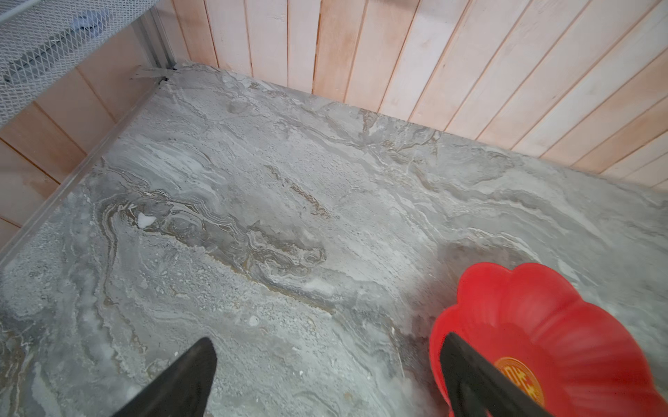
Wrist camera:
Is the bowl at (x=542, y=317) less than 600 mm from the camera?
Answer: Yes.
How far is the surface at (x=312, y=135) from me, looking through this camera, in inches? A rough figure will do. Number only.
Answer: 16
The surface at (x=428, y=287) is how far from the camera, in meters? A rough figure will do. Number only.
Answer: 0.30
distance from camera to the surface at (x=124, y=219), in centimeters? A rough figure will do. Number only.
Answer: 29
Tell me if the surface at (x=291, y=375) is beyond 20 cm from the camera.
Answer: Yes.
